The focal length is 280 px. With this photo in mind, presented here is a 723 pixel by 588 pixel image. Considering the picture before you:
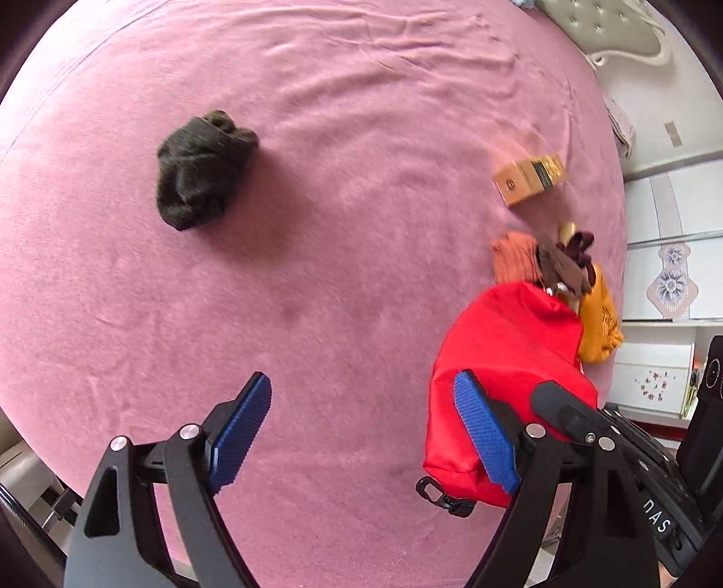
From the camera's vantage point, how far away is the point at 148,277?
14.0cm

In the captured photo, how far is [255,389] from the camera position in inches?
3.81

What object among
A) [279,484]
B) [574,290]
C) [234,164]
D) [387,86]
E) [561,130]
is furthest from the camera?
[561,130]

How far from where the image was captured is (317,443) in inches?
6.81

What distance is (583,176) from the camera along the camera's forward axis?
13.29 inches

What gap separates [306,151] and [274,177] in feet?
0.107

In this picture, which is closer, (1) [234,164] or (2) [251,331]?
(1) [234,164]

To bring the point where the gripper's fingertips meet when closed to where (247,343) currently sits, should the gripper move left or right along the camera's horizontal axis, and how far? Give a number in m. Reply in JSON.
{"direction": "left", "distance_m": 0.072}

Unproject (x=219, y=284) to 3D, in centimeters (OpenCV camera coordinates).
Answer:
(-9.0, -1.1, 15.8)

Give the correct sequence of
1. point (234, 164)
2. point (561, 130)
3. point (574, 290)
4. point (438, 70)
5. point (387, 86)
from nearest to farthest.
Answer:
point (234, 164)
point (574, 290)
point (387, 86)
point (438, 70)
point (561, 130)

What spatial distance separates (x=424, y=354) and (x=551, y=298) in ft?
0.354

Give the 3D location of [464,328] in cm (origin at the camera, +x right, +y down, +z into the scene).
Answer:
(6.1, 1.5, 15.9)

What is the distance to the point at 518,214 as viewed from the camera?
10.01 inches

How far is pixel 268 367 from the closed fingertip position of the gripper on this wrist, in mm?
70

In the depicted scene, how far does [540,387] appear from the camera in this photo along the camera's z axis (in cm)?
11.1

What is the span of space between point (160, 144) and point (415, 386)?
26.8 cm

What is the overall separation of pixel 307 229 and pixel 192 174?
0.276ft

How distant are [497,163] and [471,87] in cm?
12.0

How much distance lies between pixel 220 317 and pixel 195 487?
0.410 ft

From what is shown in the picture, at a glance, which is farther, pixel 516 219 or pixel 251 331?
pixel 516 219

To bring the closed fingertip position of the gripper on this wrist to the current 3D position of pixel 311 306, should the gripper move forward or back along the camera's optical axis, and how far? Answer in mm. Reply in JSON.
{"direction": "forward", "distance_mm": 48}

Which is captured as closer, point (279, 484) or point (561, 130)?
point (279, 484)

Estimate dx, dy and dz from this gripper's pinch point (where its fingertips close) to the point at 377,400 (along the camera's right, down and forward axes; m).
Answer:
(0.010, 0.035, 0.060)

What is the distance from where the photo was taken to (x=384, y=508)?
0.184 m

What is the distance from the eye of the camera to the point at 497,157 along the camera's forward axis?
25.1cm

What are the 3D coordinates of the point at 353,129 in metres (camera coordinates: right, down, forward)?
(-0.008, -0.138, 0.192)

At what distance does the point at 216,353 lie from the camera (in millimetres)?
155
